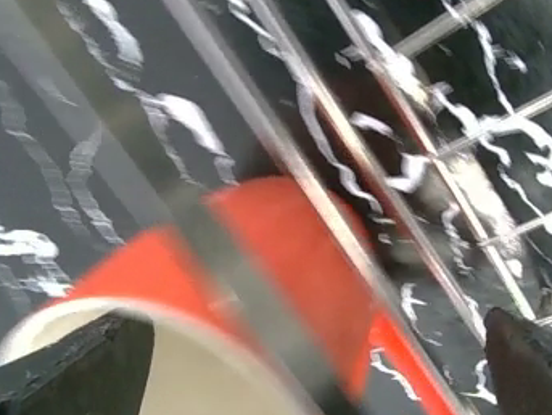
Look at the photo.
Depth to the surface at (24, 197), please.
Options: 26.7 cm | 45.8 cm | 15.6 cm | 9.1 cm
26.7 cm
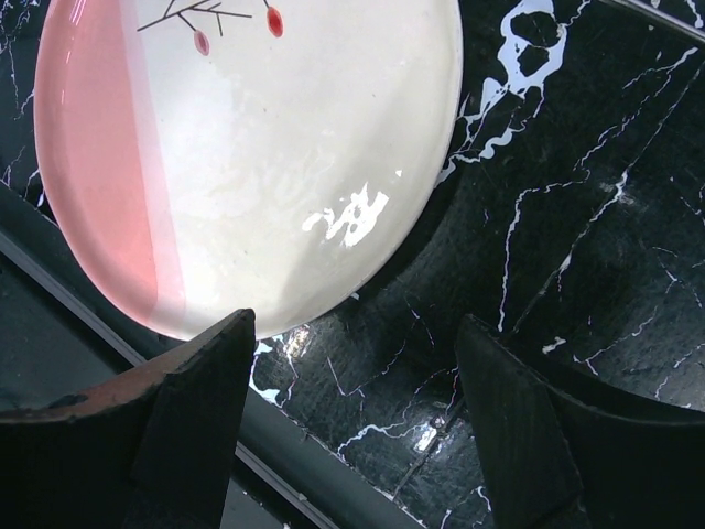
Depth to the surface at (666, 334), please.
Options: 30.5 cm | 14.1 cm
14.1 cm
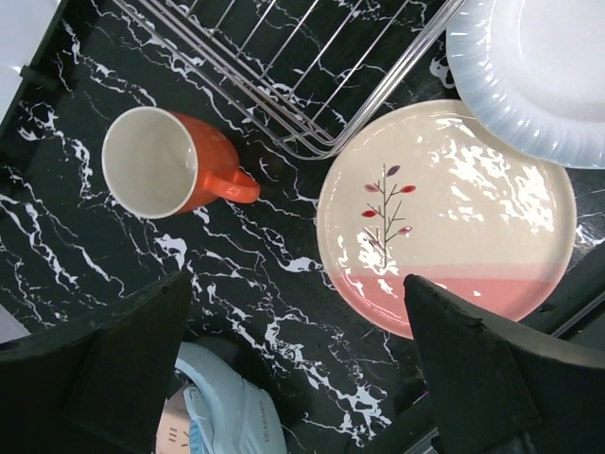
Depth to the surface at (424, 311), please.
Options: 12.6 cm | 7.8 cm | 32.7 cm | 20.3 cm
12.6 cm
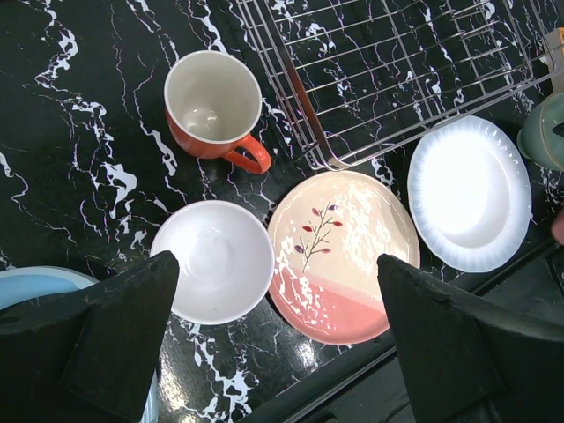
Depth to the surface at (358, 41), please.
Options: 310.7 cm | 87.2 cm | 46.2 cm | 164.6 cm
46.2 cm
